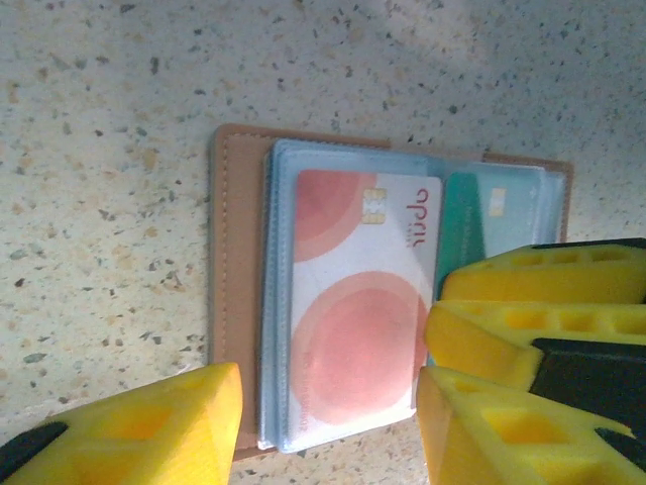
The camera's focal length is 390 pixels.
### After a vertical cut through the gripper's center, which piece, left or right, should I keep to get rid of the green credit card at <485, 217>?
Left.

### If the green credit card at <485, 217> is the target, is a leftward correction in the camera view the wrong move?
Yes.

